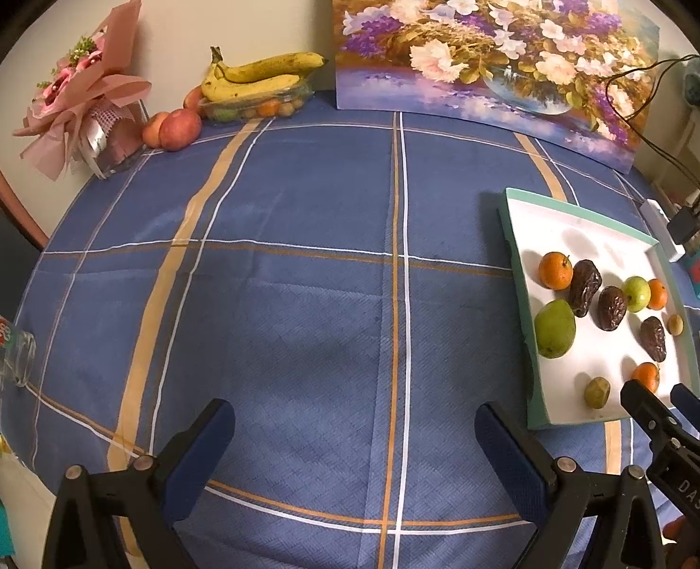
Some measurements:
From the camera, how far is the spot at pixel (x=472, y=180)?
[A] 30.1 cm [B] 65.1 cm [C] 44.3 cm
[A] 30.1 cm
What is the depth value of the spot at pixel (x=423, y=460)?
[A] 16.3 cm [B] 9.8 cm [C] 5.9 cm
[A] 16.3 cm
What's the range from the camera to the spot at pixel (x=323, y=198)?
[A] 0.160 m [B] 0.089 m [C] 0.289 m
[C] 0.289 m
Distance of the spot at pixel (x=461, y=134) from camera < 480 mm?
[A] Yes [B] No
[A] Yes
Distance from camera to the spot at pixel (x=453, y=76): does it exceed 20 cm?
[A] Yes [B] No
[A] Yes
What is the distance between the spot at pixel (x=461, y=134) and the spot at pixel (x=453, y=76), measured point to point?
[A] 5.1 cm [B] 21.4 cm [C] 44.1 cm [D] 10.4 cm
[D] 10.4 cm
